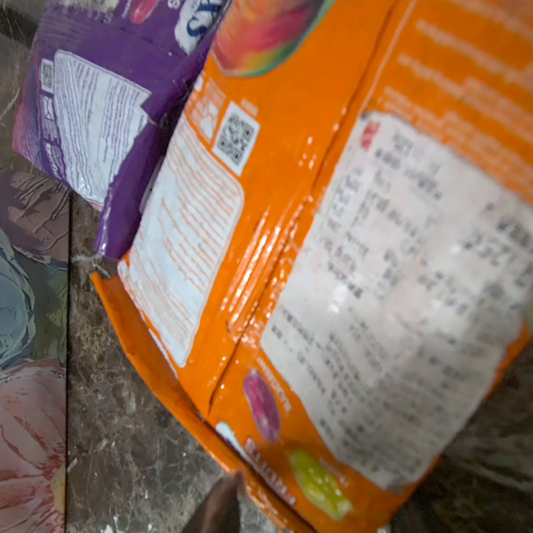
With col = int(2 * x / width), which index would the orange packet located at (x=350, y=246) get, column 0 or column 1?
column 1
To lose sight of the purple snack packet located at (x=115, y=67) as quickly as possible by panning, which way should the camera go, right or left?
right
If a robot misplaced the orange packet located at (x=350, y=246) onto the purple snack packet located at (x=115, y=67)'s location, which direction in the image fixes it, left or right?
right
